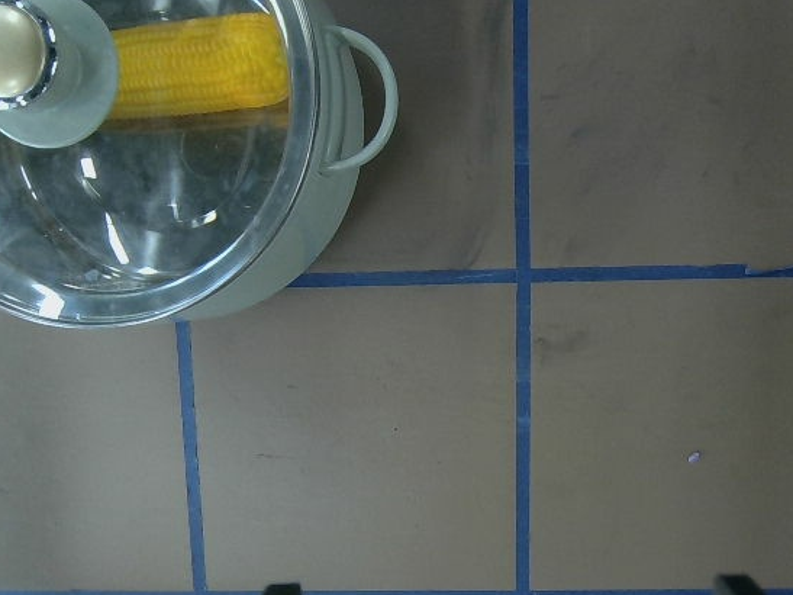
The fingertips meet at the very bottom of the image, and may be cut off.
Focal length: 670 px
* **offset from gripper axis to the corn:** Left by 0.143 metres / up by 0.192 metres.
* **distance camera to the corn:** 0.363 metres.
